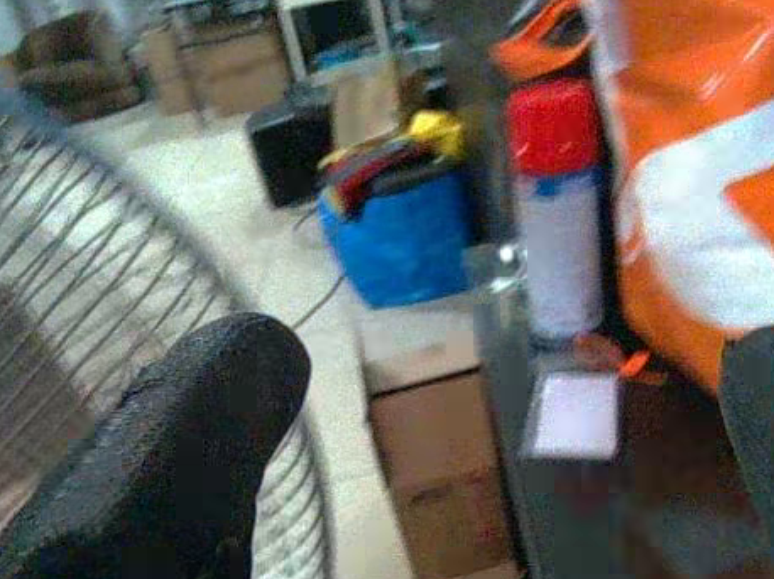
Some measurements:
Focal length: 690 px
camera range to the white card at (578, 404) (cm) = 46.8
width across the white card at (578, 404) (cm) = 5.3
